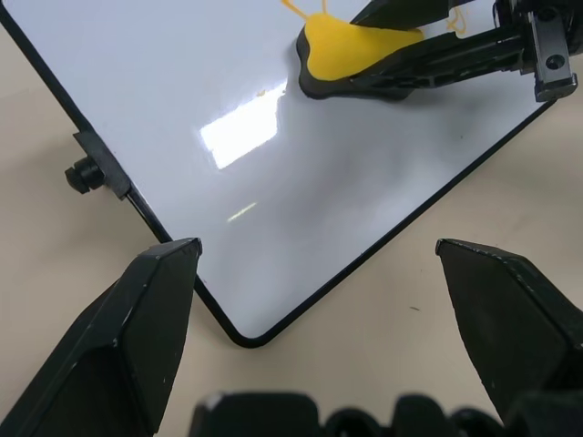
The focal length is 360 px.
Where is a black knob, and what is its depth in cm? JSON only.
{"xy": [84, 172], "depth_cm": 13.6}
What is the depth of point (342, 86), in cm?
18.1
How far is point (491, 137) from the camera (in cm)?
21.9
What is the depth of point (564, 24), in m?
0.15
